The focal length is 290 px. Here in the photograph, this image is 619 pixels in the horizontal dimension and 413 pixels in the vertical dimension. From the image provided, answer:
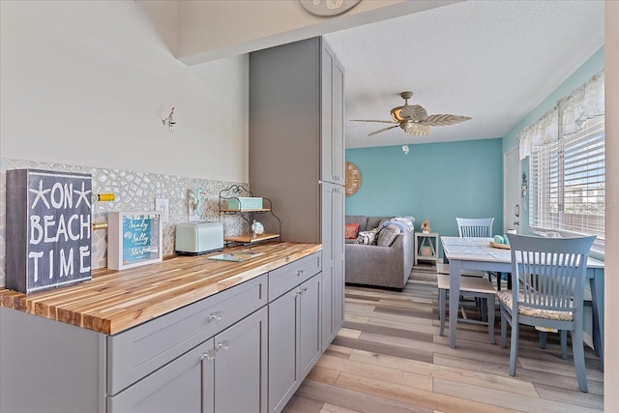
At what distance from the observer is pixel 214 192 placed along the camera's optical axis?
6.32ft

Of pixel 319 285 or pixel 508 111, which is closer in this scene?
pixel 319 285

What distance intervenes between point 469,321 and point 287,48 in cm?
288

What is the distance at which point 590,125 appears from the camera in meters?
2.53

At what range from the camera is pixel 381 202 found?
6277 mm

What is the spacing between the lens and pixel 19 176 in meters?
0.94

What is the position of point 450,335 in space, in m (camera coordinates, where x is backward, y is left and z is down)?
(-2.37, -1.14, 1.05)

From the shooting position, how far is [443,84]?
9.91ft

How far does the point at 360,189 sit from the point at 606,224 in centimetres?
546

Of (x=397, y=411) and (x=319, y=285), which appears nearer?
(x=397, y=411)

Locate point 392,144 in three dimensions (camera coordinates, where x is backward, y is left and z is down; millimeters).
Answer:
(-6035, -1712, -1282)

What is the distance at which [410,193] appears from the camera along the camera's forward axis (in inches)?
239

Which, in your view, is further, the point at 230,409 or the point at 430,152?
the point at 430,152

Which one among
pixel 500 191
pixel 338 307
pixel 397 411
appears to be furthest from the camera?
pixel 500 191

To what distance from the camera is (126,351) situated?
0.74 m

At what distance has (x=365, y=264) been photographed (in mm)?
3977

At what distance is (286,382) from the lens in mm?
1570

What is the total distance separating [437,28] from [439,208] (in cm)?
438

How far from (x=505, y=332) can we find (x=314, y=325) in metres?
1.63

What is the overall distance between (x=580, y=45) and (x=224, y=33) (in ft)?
8.94

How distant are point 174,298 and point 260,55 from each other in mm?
1993

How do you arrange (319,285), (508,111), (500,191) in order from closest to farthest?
(319,285)
(508,111)
(500,191)

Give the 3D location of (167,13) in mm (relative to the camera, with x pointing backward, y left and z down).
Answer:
(-1611, 783, -1069)
